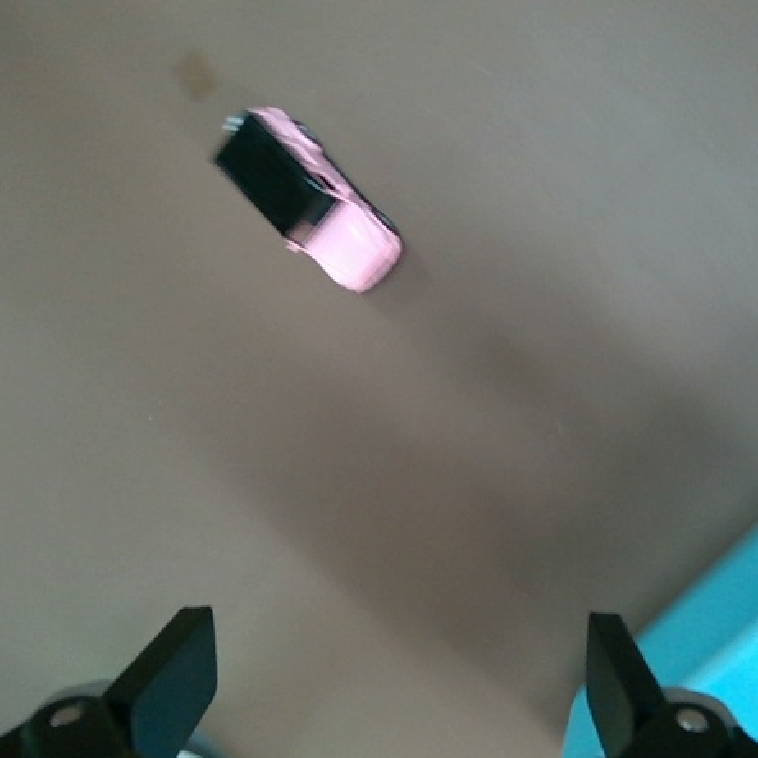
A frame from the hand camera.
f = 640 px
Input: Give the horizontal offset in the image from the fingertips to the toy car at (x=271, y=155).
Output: left 96 mm
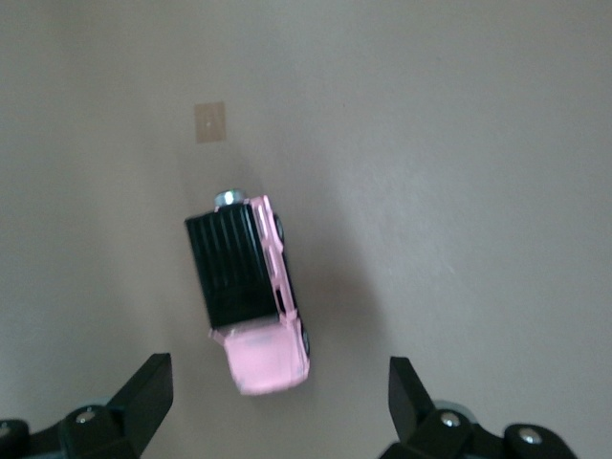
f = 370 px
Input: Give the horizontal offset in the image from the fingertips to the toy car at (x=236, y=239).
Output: left 30 mm
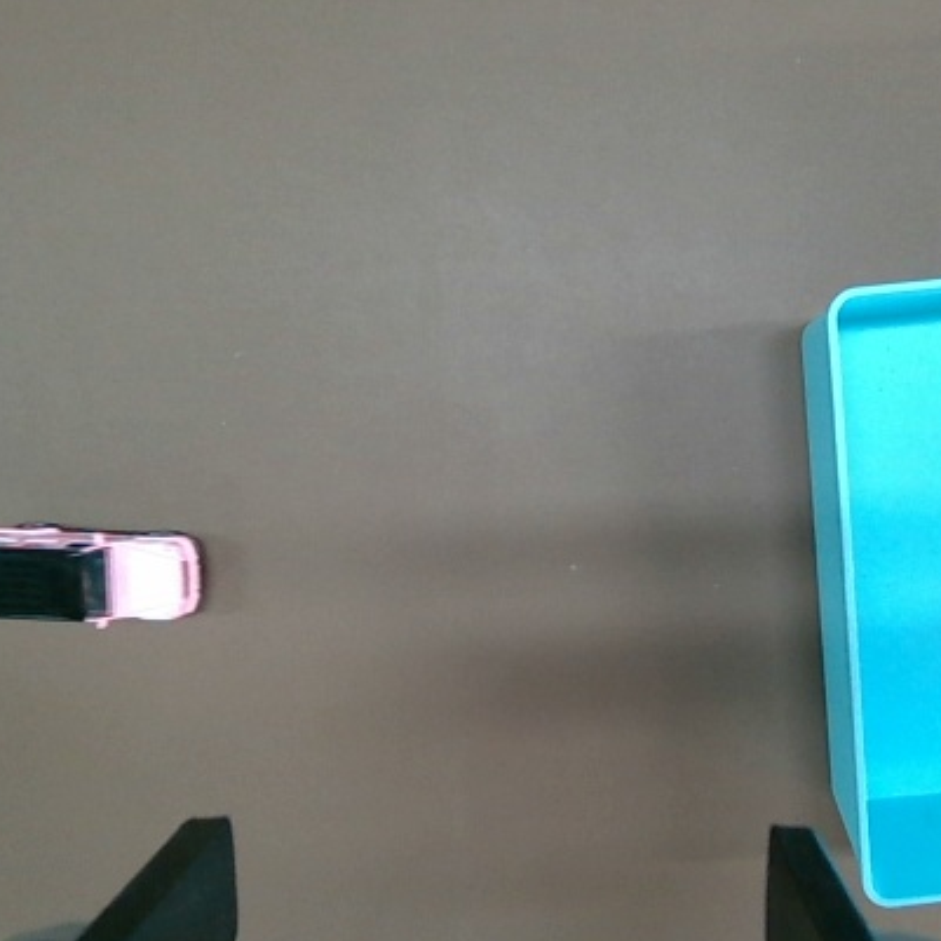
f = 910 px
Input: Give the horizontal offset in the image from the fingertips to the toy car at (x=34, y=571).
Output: left 264 mm
